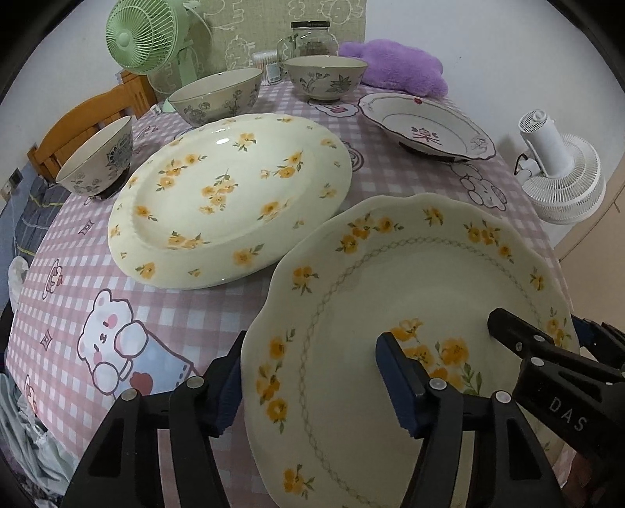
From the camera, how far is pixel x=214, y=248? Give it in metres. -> 0.127 metres
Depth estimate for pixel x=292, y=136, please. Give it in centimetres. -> 19.5 centimetres
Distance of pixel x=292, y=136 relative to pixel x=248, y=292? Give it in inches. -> 5.8 inches
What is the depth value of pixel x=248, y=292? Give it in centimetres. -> 14.8 centimetres
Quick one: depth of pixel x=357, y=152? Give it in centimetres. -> 22.5 centimetres
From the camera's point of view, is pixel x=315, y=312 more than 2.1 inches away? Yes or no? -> Yes
